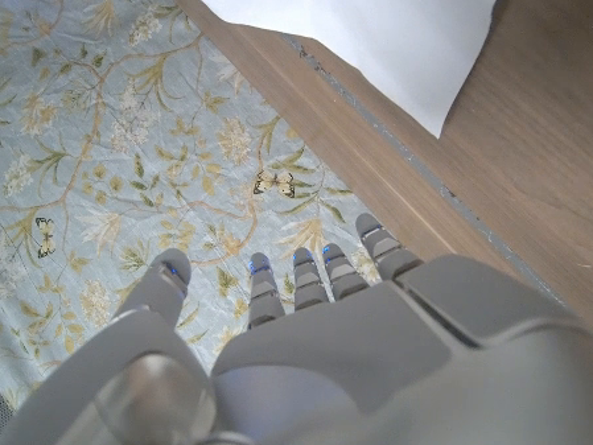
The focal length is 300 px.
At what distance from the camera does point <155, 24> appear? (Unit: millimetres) Around 638 mm.
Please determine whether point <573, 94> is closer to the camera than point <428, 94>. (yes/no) yes
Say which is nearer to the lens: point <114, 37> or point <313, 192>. Point <313, 192> is closer to the camera.
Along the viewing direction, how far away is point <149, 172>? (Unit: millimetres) Looks like 600 mm.
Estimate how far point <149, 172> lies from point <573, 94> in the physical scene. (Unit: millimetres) They're about 631 mm apart.
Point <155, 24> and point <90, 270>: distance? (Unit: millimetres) Around 500 mm, point to point.
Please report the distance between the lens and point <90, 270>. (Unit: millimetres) 595 mm, roughly.
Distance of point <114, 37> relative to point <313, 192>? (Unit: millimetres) Just about 547 mm.
